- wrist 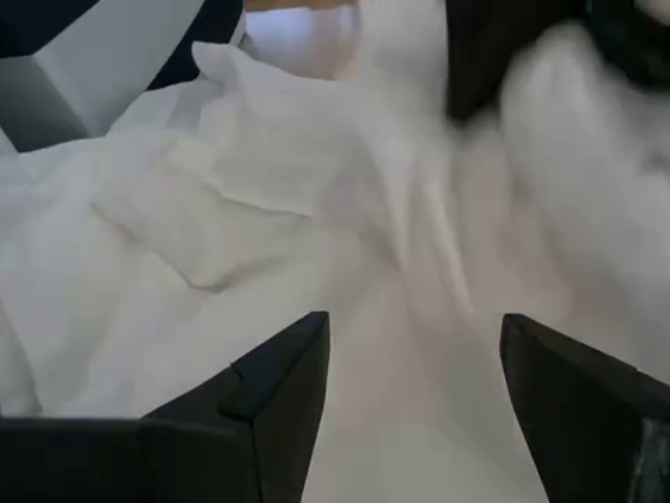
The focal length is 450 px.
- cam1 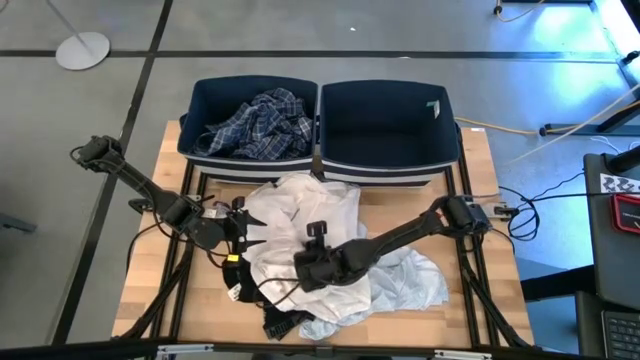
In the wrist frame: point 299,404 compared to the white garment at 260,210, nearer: Point 299,404
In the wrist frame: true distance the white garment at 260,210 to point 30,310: 11.8 centimeters
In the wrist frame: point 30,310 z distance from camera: 20.5 centimeters
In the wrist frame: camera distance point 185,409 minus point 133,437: 2.6 centimeters
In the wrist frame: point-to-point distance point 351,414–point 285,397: 15.3 centimeters
